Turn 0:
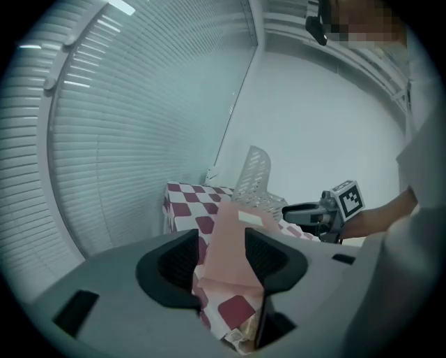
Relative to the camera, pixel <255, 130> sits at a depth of 96.5 centimeters.
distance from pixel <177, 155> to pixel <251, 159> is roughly 38.3 centimeters
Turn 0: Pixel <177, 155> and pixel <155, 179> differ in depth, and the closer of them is pixel <155, 179>.
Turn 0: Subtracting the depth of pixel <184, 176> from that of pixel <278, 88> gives 18.9 centimeters.
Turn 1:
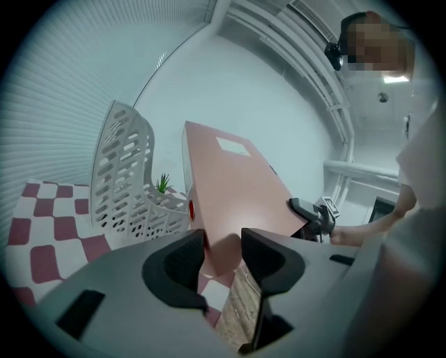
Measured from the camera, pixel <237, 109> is 95.3 centimeters away.
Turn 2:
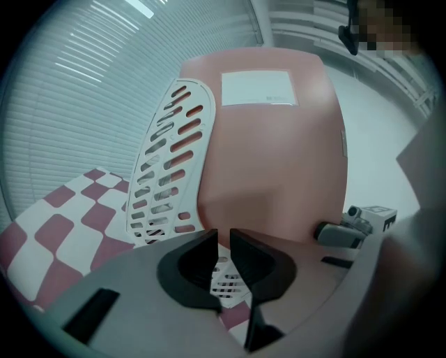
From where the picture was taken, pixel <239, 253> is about 8.7 centimeters away.
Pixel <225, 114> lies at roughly 11.1 centimeters from the camera.
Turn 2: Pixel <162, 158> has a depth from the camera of 13.0 centimeters.
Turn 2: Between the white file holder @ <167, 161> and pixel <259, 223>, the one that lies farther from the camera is the white file holder @ <167, 161>.
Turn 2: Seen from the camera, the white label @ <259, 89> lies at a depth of 10.1 centimeters.
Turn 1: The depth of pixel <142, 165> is 19.0 centimeters.
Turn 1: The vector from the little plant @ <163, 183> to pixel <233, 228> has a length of 46.7 centimeters.
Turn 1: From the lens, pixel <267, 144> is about 110.0 centimeters away.
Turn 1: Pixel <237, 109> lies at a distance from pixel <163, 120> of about 71.4 centimeters.
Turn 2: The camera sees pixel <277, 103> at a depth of 9.6 centimeters.
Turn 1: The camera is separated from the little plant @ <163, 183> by 46.6 centimeters.
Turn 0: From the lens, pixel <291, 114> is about 85.1 centimeters away.
